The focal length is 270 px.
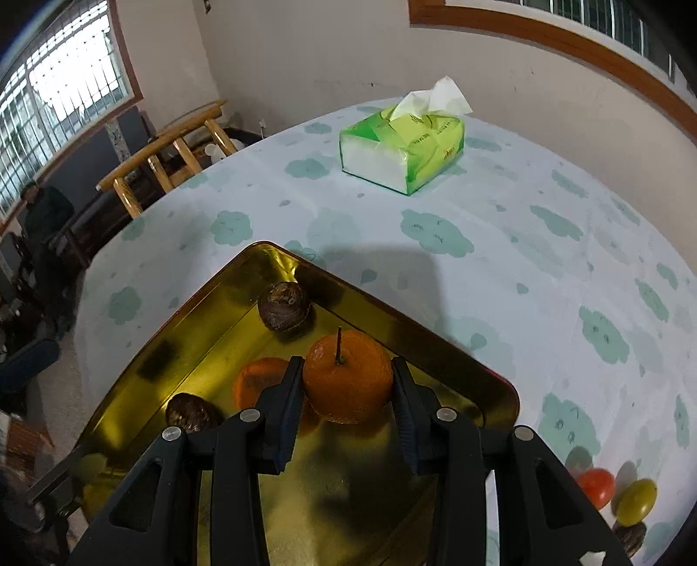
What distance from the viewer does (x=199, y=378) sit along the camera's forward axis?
0.534ft

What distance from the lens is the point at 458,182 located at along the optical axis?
0.854 feet

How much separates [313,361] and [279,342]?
0.255 feet

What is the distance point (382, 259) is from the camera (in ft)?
0.678

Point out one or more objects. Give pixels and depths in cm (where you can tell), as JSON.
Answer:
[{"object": "stemmed orange", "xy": [347, 375], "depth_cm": 9.5}, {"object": "tissue pack", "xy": [403, 146], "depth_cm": 22.0}, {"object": "red fruit", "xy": [596, 488]}]

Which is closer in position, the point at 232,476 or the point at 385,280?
the point at 232,476

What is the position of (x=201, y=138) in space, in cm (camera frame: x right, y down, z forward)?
(-142.8, -155.0, 201.1)

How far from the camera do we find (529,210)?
0.227 metres

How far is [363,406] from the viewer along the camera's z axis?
0.096 meters

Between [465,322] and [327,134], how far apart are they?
359mm

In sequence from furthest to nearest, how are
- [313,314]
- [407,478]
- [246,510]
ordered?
[313,314]
[407,478]
[246,510]

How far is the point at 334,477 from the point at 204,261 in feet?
0.708

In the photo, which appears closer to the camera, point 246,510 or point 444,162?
point 246,510

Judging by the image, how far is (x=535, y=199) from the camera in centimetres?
23.9

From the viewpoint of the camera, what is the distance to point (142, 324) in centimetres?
19.7

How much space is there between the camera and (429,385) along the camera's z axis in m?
0.145

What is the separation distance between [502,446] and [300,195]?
277mm

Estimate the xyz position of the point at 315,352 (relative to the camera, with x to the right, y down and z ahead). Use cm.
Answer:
(-1.3, 2.2, 10.5)
